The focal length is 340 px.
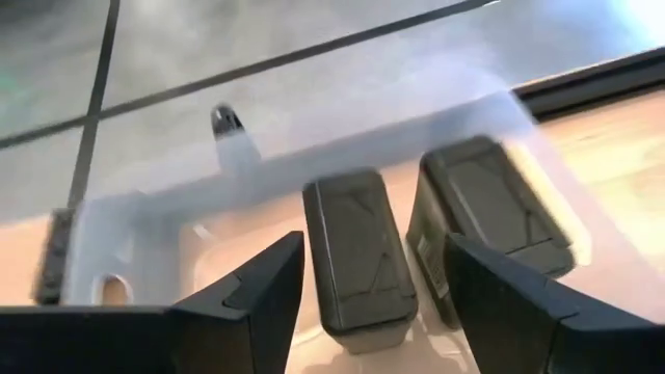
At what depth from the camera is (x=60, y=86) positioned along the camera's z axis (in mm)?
1829

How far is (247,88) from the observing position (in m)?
1.57

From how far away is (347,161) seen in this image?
0.23m

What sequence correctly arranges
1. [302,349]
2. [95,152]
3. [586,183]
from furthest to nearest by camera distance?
[95,152] > [586,183] > [302,349]

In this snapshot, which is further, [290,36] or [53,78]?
[53,78]

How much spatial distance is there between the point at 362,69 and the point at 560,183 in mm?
1423

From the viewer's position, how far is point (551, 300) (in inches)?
2.47

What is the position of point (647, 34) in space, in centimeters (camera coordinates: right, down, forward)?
(126.7, -63.2, 135.4)

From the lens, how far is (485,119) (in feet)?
0.75

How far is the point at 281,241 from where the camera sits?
0.316 ft

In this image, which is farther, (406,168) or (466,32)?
(466,32)

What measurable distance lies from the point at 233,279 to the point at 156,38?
2265mm

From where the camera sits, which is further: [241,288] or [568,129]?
[568,129]

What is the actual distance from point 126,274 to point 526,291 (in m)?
0.17

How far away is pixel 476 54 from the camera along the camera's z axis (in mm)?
1466

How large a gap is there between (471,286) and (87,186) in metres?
1.74

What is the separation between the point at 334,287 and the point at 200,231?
0.15 m

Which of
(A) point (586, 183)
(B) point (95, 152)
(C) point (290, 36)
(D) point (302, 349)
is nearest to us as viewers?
(D) point (302, 349)

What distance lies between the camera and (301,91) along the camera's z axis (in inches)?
59.39

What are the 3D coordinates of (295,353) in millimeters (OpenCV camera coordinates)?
(-22, 90, 184)

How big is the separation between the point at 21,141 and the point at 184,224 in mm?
2062

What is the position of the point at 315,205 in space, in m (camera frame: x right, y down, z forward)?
(-0.008, 0.005, 0.126)

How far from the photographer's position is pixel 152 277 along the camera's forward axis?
188mm
